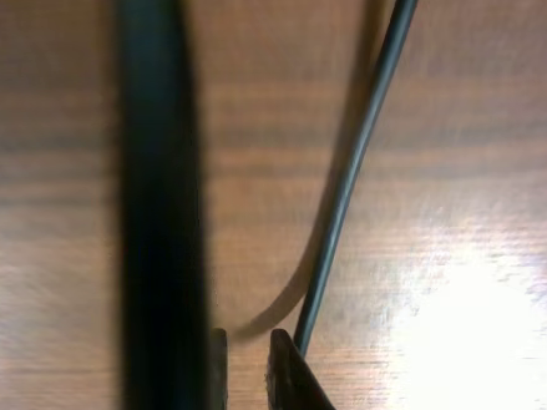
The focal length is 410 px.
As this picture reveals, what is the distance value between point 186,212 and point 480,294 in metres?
0.107

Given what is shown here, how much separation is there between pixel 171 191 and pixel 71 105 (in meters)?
0.042

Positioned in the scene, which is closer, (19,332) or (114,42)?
(114,42)

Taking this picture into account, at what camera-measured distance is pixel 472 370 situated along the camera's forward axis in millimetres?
155

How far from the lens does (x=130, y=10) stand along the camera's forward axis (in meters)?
0.118

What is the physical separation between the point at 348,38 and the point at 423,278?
3.30 inches

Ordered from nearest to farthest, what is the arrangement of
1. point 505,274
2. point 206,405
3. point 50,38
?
point 206,405
point 50,38
point 505,274

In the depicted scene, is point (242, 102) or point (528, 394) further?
point (528, 394)

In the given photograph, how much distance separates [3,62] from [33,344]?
10.4 centimetres

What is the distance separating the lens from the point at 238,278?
143 mm

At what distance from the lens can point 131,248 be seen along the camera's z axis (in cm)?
14.0

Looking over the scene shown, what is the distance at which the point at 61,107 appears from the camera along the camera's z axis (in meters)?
0.126

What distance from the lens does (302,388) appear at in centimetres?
6.6

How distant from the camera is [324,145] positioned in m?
0.130

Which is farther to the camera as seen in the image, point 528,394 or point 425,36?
point 528,394

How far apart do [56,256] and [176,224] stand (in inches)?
1.82

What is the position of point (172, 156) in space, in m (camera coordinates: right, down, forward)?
(-0.033, -0.016, 0.131)

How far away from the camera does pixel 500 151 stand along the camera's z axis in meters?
0.132

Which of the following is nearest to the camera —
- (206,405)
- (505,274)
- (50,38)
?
(206,405)

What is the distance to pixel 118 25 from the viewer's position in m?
0.119

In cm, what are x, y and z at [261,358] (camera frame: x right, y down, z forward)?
(-0.5, 5.8, 15.3)

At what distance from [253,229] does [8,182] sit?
8.6 centimetres

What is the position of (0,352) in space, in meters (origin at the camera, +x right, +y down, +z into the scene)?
(-0.109, 0.058, 0.152)
